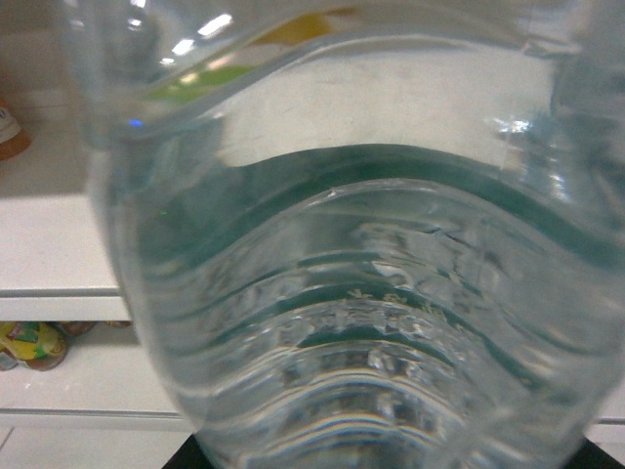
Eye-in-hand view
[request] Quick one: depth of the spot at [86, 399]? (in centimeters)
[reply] 60.6
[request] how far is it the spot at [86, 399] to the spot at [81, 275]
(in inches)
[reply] 13.4
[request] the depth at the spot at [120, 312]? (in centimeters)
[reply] 36.5
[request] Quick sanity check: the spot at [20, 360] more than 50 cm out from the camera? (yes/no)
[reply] yes
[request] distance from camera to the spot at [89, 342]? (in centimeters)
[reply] 67.8
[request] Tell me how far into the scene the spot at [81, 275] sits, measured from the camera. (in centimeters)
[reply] 37.7
